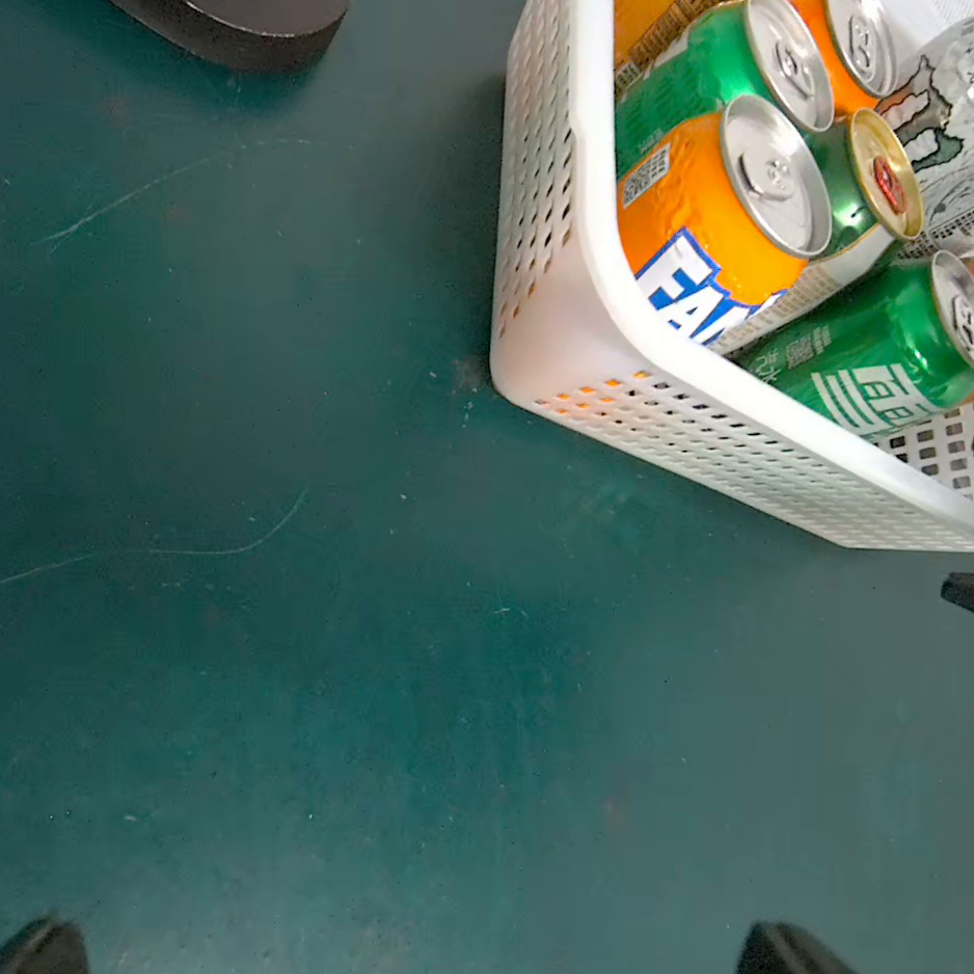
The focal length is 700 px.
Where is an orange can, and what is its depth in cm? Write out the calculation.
Pixel: (726, 210)
Edges: (654, 147), (792, 286)
Span in the image = sqrt((792 - 654)**2 + (286 - 147)**2) = 196 px
True span ~ 6.3 cm
Distance from the camera = focal length * true span / span in the image = 700 * 6.3 / 196 = 22.5 cm
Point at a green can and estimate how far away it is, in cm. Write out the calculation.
Pixel: (885, 357)
Edges: (841, 294), (919, 422)
Span in the image = sqrt((919 - 841)**2 + (422 - 294)**2) = 150 px
True span ~ 6.1 cm
Distance from the camera = focal length * true span / span in the image = 700 * 6.1 / 150 = 28.5 cm
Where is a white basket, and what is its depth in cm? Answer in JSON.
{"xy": [594, 366], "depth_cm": 24.9}
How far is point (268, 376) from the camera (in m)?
0.251
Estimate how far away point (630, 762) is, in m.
0.303
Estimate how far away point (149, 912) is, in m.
0.198
